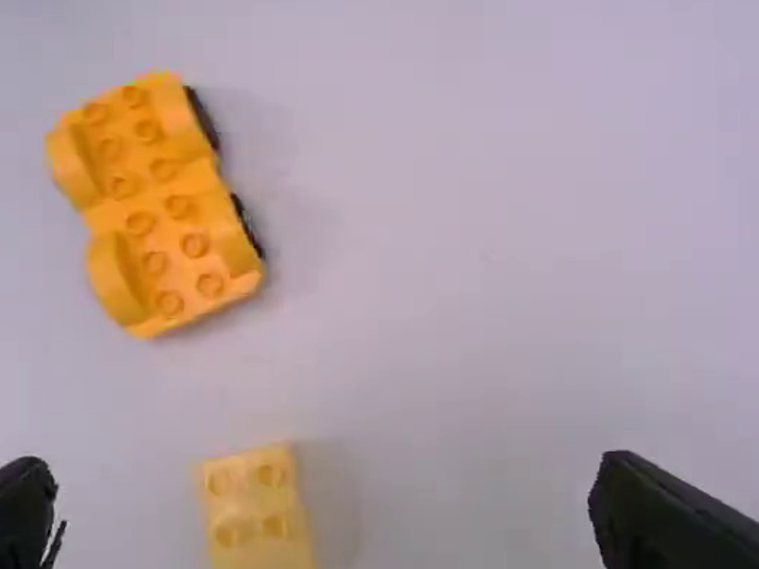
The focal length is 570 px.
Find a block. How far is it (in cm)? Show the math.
Pixel: (256, 516)
Opposite edges: (206, 530), (306, 509)
Size in pixels = √((306 − 206)² + (530 − 509)²) = 102 px
Physical size ≈ 3.4 cm
Depth = focal length × physical size / size in pixels = 570 × 3.4 / 102 = 19.0 cm
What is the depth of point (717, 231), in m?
0.213
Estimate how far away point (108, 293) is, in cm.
19.0
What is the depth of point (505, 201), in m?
0.221
